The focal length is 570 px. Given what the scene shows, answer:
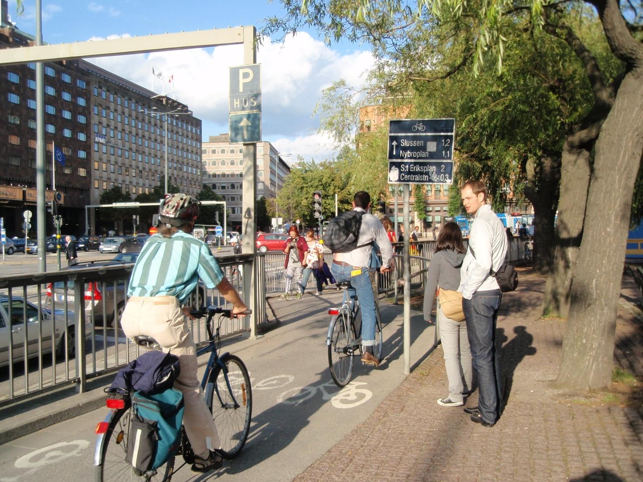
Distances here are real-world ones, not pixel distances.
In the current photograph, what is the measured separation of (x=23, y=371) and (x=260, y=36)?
626cm

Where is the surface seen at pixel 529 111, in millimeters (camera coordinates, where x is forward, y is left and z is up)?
(12156, -4463, 2789)

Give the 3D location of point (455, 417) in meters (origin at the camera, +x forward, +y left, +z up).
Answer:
(5.02, -1.19, -1.57)

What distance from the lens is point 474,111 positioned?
13914mm

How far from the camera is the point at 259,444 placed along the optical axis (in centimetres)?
446

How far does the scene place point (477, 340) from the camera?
4793mm

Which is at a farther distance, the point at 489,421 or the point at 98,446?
the point at 489,421

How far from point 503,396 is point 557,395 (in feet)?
1.62

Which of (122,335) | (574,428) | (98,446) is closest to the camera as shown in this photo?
(98,446)

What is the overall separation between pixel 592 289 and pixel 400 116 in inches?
447

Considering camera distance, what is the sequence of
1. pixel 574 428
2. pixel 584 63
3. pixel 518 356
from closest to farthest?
pixel 574 428 → pixel 518 356 → pixel 584 63

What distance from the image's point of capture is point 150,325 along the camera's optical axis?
321 cm

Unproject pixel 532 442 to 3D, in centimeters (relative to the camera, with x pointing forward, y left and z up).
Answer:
(437, -163, -156)

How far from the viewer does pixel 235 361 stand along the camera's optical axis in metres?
4.20

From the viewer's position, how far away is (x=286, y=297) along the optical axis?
1452cm

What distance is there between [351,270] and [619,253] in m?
2.64

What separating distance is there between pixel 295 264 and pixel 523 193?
11.1 m

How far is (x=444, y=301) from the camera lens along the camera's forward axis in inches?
215

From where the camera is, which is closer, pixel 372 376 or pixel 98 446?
pixel 98 446

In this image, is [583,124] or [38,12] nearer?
[583,124]

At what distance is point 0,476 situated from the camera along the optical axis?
12.7 ft

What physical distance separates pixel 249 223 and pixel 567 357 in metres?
4.74

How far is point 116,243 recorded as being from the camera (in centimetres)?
5262
